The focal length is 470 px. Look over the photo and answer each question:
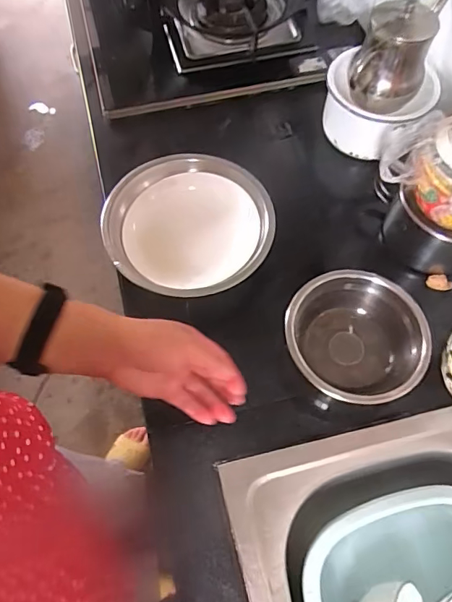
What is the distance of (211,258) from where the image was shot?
61.9 cm

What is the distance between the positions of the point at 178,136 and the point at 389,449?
0.542 metres

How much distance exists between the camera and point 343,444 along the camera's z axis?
52.4cm

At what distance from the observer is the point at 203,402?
47.2 centimetres

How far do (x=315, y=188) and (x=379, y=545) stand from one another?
51.5cm

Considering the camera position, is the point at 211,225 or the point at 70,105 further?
the point at 70,105

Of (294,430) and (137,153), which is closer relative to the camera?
(294,430)

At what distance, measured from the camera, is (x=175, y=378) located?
461 mm

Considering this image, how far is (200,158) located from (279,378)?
11.98 inches

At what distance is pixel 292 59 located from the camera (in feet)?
2.559

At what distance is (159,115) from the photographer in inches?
29.29

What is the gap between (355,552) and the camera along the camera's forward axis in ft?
1.825

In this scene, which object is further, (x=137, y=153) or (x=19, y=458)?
(x=137, y=153)

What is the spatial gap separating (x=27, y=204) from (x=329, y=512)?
4.569ft

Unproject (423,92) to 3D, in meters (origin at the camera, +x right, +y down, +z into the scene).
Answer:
(0.264, -0.282, 0.652)

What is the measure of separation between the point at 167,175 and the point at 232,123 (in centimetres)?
18.2

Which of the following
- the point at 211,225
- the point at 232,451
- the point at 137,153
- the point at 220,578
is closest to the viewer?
the point at 220,578

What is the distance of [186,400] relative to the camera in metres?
0.470

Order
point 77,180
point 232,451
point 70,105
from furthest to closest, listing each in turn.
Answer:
point 70,105
point 77,180
point 232,451

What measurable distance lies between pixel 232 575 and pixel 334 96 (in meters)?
0.602

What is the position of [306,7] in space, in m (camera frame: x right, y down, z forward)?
(0.135, -0.504, 0.820)

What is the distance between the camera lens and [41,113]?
1.820m

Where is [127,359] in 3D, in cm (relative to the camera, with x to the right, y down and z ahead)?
(-8.9, 5.2, 41.9)
